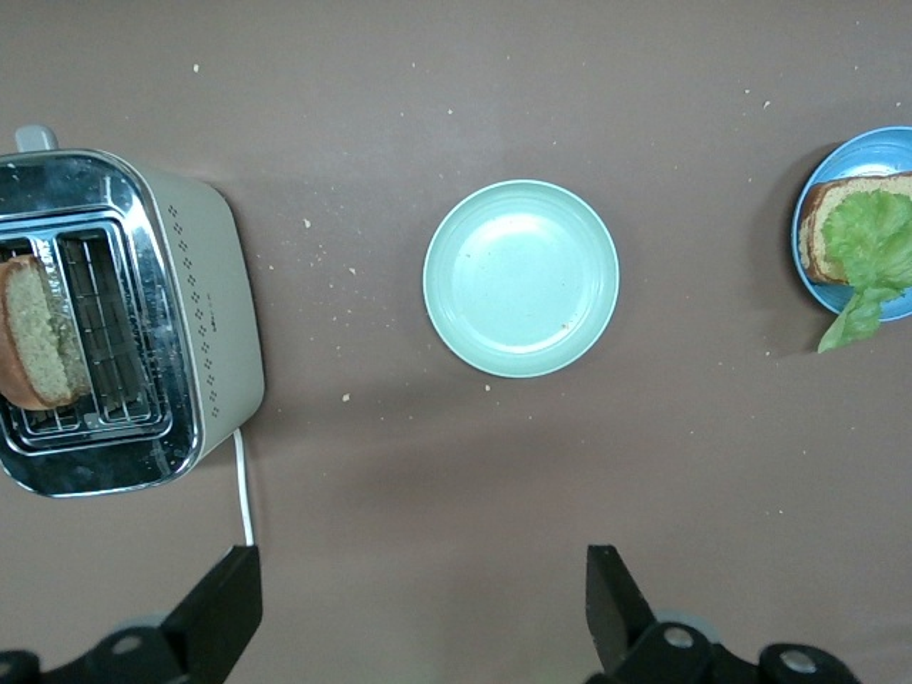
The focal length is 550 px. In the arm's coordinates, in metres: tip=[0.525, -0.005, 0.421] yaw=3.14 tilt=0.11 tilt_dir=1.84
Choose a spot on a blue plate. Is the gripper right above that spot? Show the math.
Blue plate: pixel (520, 264)
Going straight down, the gripper lands at: (438, 332)
Gap right in the image ~ 0.088 m
Gap up in the image ~ 0.065 m
Image right, in the arm's axes = (cos(yaw), sin(yaw)) = (cos(3.14), sin(3.14)) = (-1.000, 0.002)
Image up, in the arm's axes = (-sin(yaw), cos(yaw)) = (-0.002, -1.000)
Move = gap right * image right + gap up * image up = 0.088 * (-1.000, 0.002) + 0.065 * (-0.002, -1.000) = (-0.088, -0.065) m
Target = tip + move = (0.525, -0.005) + (-0.088, -0.065) = (0.437, -0.070) m
Length of the move = sqrt((-0.088)**2 + (-0.065)**2) = 0.109 m
Lined up (within 0.02 m)? 0.109 >= 0.02, so no
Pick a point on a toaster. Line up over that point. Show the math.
Toaster: pixel (134, 242)
Going straight down, the gripper lands at: (438, 332)
Gap right in the image ~ -0.205 m
Gap up in the image ~ 0.096 m
Image right, in the arm's axes = (cos(yaw), sin(yaw)) = (cos(3.14), sin(3.14)) = (-1.000, 0.002)
Image up, in the arm's axes = (-sin(yaw), cos(yaw)) = (-0.002, -1.000)
Move = gap right * image right + gap up * image up = -0.205 * (-1.000, 0.002) + 0.096 * (-0.002, -1.000) = (0.205, -0.096) m
Target = tip + move = (0.525, -0.005) + (0.205, -0.096) = (0.730, -0.101) m
Length of the move = sqrt(0.205**2 + (-0.096)**2) = 0.226 m
Already lined up (within 0.02 m)? 0.226 >= 0.02, so no
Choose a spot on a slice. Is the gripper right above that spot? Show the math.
Slice: pixel (43, 369)
Going straight down, the gripper lands at: (438, 332)
Gap right in the image ~ -0.261 m
Gap up in the image ~ 0.015 m, ignoring height (the point only appears below the landing spot because of the viewpoint)
Image right, in the arm's axes = (cos(yaw), sin(yaw)) = (cos(3.14), sin(3.14)) = (-1.000, 0.002)
Image up, in the arm's axes = (-sin(yaw), cos(yaw)) = (-0.002, -1.000)
Move = gap right * image right + gap up * image up = -0.261 * (-1.000, 0.002) + 0.015 * (-0.002, -1.000) = (0.261, -0.016) m
Target = tip + move = (0.525, -0.005) + (0.261, -0.016) = (0.786, -0.021) m
Length of the move = sqrt(0.261**2 + (-0.016)**2) = 0.261 m
Lined up (within 0.02 m)? 0.261 >= 0.02, so no
